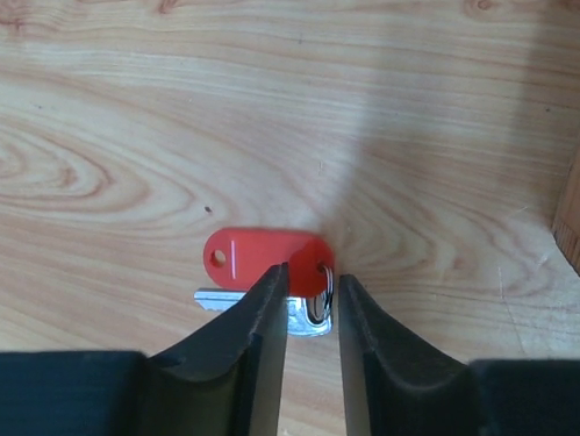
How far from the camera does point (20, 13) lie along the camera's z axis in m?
0.17

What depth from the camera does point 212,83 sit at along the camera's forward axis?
15.4 centimetres

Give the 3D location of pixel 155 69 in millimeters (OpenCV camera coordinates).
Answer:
(-47, -52, 160)

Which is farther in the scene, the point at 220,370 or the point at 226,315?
the point at 226,315

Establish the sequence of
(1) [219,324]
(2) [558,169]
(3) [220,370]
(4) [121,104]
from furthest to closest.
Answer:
(4) [121,104]
(2) [558,169]
(1) [219,324]
(3) [220,370]

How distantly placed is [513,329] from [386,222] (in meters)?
0.05

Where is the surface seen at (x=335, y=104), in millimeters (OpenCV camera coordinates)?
(14, -35, 141)

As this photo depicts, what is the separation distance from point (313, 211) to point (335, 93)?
38mm

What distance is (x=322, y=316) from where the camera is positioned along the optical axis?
6.14 inches

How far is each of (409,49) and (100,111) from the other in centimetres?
11.3

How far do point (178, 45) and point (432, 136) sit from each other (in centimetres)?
9.0

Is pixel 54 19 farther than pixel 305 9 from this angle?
Yes

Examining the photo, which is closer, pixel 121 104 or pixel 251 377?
pixel 251 377

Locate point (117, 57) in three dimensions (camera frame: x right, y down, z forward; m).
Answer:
(-0.061, -0.057, 0.164)

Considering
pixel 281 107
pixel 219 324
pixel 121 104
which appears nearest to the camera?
pixel 219 324

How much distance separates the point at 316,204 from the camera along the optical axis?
15.0 cm

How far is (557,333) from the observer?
13.3 centimetres

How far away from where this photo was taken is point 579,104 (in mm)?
118

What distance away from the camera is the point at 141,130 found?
0.550ft

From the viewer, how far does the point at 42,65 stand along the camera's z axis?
17.7 cm

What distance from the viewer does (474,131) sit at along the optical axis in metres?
0.13

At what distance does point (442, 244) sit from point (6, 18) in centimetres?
18.0

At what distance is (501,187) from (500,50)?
38 mm
